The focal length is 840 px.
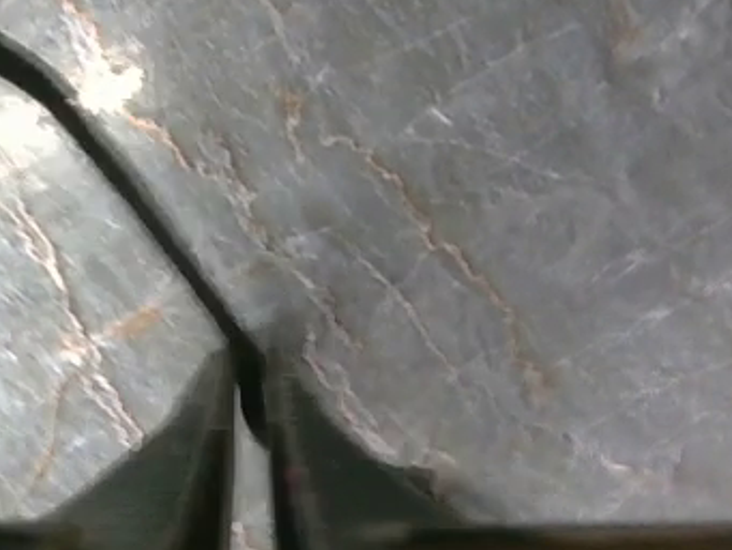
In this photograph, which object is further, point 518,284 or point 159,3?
point 518,284

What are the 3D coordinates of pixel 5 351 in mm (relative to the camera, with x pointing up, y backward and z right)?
(-14, -145, -65)

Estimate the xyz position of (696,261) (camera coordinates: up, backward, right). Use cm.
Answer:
(0.2, -14.9, 5.5)

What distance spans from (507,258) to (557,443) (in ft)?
0.139

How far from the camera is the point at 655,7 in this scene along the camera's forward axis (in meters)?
0.128

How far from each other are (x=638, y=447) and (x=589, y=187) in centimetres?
5.7

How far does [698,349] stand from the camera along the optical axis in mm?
158

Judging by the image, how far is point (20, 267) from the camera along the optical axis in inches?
5.42

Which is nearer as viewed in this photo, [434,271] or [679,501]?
[434,271]

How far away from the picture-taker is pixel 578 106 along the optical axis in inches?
5.27

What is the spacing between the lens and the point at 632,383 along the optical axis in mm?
161

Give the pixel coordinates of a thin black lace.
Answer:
(20, 67)

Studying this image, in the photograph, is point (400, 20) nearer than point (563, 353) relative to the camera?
Yes

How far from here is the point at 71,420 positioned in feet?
0.505

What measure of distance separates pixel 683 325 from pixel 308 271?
0.221 feet

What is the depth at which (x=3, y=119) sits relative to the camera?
12.5cm

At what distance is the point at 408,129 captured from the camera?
0.436ft

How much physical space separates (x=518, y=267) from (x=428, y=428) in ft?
0.120
